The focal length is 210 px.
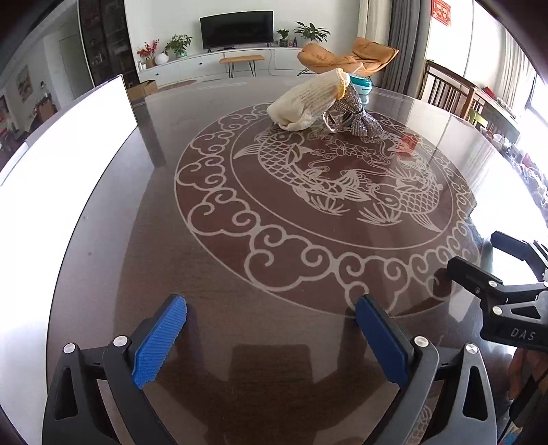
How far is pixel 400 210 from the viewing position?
158mm

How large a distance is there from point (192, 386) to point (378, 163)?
25.2cm

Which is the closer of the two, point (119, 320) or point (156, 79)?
point (119, 320)

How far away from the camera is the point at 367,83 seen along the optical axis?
0.320m

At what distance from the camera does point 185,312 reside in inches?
4.41

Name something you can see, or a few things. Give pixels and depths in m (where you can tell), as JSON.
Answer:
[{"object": "cream knit glove", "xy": [307, 103], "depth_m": 0.189}, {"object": "clear clip", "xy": [334, 122]}]

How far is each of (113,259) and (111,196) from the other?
0.276ft

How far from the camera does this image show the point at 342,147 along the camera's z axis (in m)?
0.208

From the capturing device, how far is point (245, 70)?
193.2cm

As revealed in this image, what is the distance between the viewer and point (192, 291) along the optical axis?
0.122 meters

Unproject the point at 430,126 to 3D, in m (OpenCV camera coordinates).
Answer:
(0.326, -0.224, 0.286)

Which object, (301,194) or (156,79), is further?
(156,79)

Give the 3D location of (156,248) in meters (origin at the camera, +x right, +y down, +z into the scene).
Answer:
(-0.082, 0.008, 0.140)

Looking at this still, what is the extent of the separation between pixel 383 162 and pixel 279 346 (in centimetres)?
20.8

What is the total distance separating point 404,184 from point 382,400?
19.0 cm

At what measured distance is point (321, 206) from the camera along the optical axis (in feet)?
0.520

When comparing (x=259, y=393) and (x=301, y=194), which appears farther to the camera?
(x=301, y=194)

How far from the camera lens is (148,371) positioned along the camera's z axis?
0.063 m
